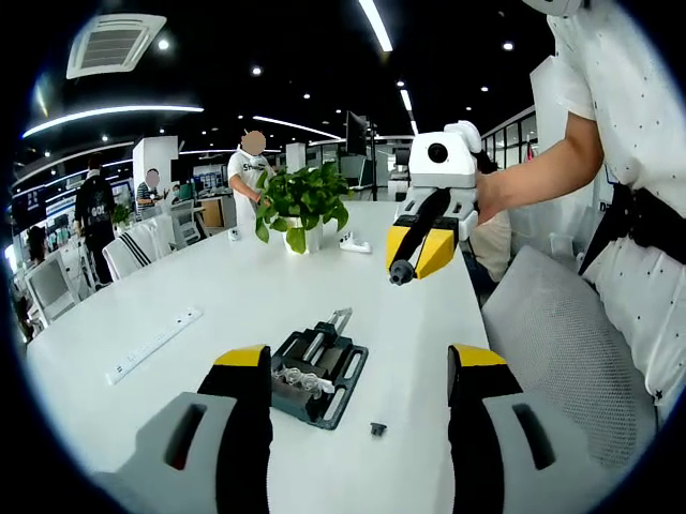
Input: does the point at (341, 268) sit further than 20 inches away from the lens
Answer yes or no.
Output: Yes.
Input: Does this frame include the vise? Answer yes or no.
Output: Yes.
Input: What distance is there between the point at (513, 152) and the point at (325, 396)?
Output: Roughly 200.7 inches.
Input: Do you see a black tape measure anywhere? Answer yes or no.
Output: No.
